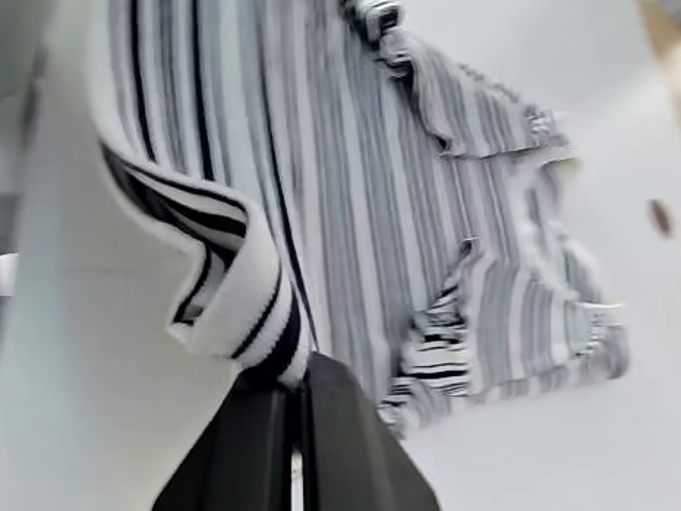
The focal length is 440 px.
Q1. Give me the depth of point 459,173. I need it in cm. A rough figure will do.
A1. 30 cm

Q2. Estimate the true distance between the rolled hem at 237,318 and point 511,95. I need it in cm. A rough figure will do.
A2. 33 cm

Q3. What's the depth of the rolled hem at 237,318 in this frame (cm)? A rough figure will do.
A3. 7 cm

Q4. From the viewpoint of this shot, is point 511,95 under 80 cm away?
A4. Yep

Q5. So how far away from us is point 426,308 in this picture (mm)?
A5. 237 mm

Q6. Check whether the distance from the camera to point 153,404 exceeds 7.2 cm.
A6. Yep

